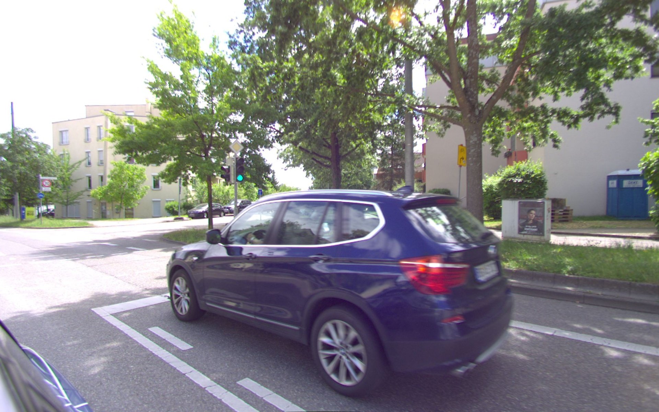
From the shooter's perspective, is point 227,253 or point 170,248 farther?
point 170,248

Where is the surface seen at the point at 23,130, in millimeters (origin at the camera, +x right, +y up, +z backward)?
(-26283, 6311, -29962)

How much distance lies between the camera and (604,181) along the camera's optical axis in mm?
16695

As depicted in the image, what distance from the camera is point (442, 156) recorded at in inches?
1071

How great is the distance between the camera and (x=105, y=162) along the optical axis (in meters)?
39.3

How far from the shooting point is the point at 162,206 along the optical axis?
42306 millimetres

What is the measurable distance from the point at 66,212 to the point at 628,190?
2151 inches

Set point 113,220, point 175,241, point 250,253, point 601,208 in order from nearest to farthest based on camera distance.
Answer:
point 250,253, point 175,241, point 601,208, point 113,220

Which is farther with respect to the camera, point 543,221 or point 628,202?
point 628,202

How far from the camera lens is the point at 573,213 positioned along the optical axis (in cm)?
1719

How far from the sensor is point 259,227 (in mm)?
23821

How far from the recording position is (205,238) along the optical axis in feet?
52.5

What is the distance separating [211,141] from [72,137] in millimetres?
36786

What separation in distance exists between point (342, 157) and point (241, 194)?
26.4 m

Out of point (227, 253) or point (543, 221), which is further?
point (227, 253)

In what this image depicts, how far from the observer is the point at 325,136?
1214cm

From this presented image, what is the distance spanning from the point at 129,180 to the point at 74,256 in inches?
1060

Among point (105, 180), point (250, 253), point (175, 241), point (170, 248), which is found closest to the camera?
point (250, 253)

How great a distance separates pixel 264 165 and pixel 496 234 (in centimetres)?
1499

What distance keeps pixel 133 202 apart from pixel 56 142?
14071 millimetres

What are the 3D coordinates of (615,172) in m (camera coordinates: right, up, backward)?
(14.04, 1.51, -16.52)

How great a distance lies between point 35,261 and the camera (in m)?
10.5

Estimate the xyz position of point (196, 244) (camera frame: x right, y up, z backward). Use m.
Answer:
(-5.21, -1.58, -13.91)
